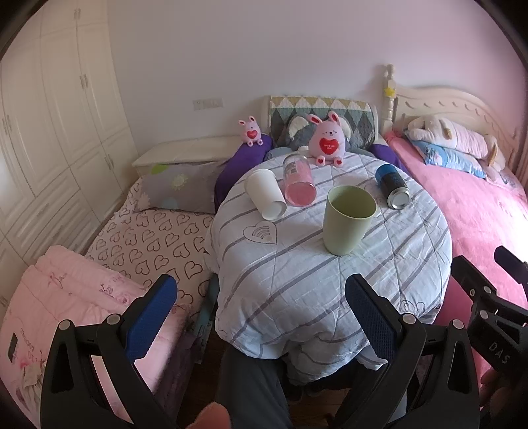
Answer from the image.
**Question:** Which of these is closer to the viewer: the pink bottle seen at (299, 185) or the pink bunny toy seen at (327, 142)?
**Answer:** That's the pink bottle.

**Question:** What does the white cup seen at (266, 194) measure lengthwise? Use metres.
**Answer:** 0.112 m end to end.

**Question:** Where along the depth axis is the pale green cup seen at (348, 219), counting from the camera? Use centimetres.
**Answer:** The camera is 26.1 cm from the pale green cup seen at (348, 219).

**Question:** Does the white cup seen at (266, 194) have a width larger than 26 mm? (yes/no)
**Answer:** yes

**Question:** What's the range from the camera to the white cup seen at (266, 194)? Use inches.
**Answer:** That's 15.3 in.

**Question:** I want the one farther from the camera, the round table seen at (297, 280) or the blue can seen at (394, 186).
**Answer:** The blue can, by depth.

